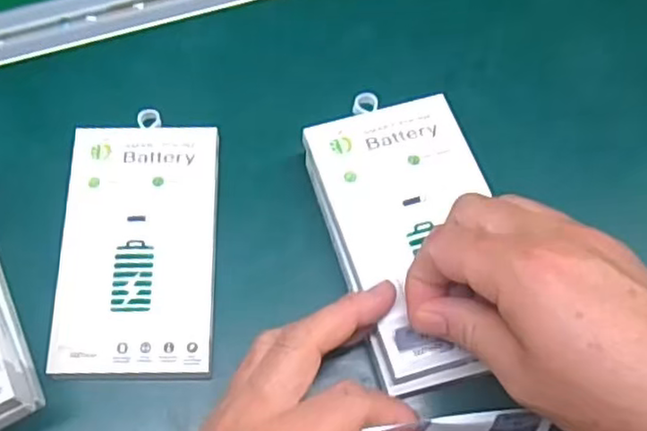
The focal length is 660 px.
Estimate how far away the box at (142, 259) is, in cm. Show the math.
Opposite edges: (144, 108), (130, 377)
Actual size ≈ 13.9 cm
Size in pixels = √((144 − 130)² + (377 − 108)²) = 269 px
Depth = focal length × actual size ÷ size in pixels = 660 × 13.9 ÷ 269 = 34.1 cm
